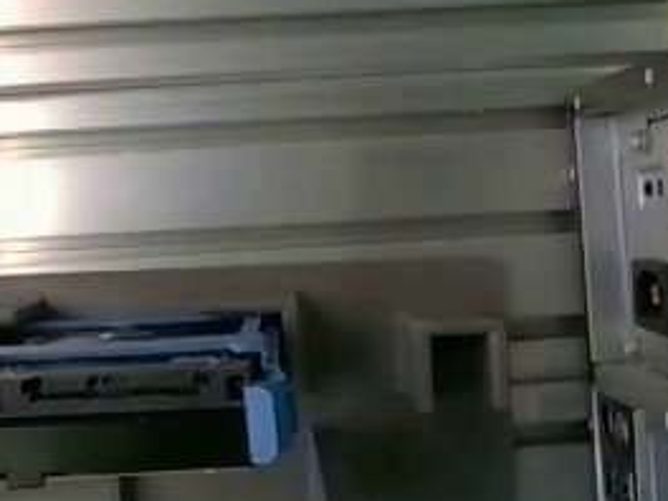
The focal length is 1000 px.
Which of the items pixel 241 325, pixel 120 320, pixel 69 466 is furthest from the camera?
pixel 120 320

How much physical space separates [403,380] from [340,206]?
68 mm

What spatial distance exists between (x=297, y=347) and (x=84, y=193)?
9.8 cm

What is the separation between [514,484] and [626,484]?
1.86 inches

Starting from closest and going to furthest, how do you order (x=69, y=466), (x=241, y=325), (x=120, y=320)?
(x=69, y=466)
(x=241, y=325)
(x=120, y=320)

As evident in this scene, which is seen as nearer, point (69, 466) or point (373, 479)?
point (69, 466)

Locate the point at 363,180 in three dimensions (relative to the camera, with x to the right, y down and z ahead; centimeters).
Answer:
(1.1, -2.7, 37.7)

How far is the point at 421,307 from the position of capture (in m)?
0.375

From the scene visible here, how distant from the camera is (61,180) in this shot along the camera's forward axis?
37.1cm

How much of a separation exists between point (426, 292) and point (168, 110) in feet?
0.387

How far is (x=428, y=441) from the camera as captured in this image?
376 mm

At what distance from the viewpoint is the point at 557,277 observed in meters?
0.382

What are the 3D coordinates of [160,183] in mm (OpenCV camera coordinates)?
(-65, -25, 373)

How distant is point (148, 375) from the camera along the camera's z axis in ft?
0.731

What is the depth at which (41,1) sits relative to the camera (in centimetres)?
36.8

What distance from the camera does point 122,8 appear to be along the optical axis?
37.0 centimetres

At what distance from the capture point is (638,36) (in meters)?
0.381

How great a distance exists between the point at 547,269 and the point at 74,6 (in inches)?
8.04

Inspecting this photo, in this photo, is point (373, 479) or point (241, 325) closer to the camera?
point (241, 325)

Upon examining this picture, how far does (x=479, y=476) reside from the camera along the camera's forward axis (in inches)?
14.89

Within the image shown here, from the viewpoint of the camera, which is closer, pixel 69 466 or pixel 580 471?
pixel 69 466

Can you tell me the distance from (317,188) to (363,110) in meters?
0.034

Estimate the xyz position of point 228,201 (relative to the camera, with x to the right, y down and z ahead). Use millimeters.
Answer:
(-40, -19, 375)
